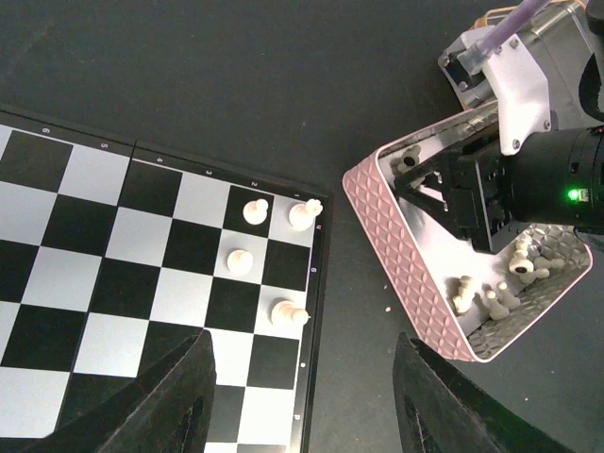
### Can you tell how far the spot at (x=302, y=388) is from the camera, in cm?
Roughly 23.8 centimeters from the viewpoint.

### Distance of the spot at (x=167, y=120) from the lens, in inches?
The camera is 10.3 inches from the spot at (x=167, y=120).

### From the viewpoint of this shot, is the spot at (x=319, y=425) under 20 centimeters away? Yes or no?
No.

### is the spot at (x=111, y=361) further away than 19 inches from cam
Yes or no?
No.

